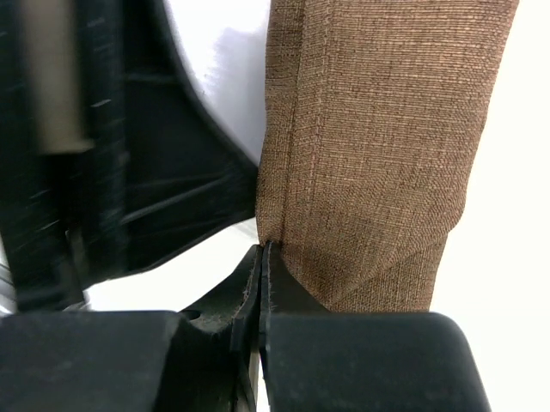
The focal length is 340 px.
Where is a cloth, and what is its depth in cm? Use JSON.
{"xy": [379, 85], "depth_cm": 12.6}
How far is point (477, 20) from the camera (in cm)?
11.3
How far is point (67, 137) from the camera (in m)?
0.072
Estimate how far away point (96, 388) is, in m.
0.030
